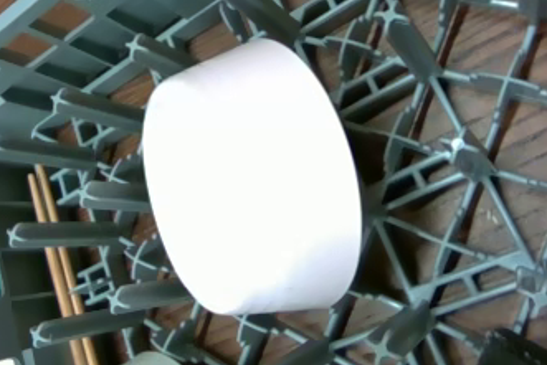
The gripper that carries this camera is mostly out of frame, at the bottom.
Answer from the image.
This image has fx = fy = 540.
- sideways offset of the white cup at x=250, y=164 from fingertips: right: 0.5 inches
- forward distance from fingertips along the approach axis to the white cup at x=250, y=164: 4.6 inches
